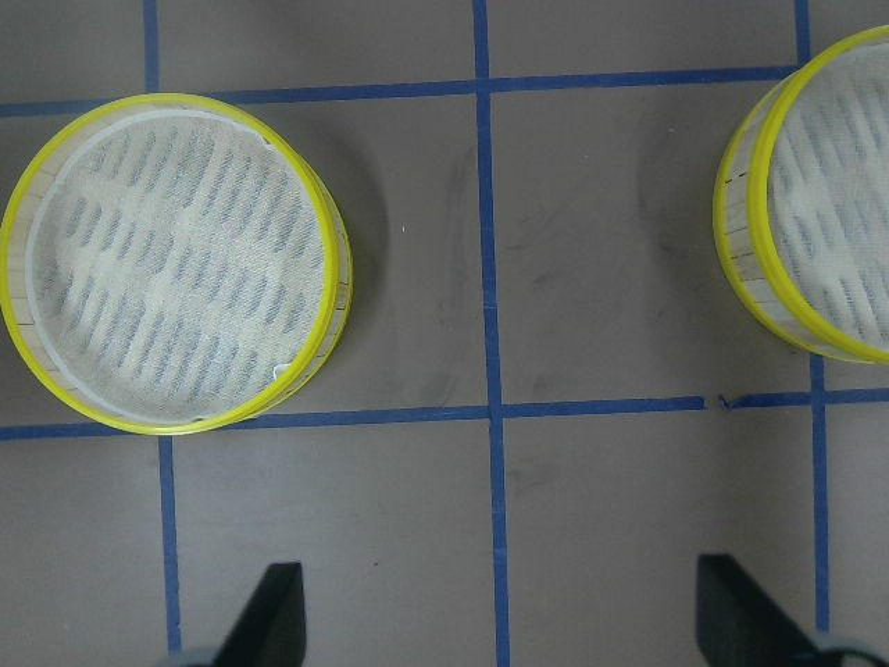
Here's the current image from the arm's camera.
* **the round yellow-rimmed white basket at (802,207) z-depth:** 45 cm
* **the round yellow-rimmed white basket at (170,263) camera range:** 44 cm
